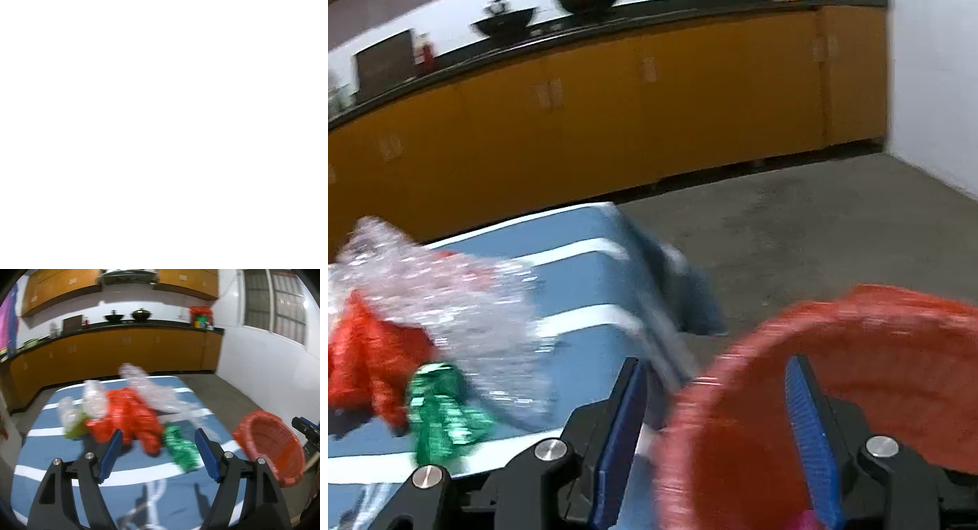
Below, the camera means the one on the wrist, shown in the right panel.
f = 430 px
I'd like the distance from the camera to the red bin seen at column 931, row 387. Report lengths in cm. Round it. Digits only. 29
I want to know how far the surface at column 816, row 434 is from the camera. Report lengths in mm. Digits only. 80
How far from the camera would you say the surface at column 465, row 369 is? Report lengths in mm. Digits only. 286
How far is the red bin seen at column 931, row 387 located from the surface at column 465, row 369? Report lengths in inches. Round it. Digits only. 15
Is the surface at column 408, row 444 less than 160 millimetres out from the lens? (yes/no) no
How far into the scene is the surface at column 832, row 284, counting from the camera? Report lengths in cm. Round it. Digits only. 113
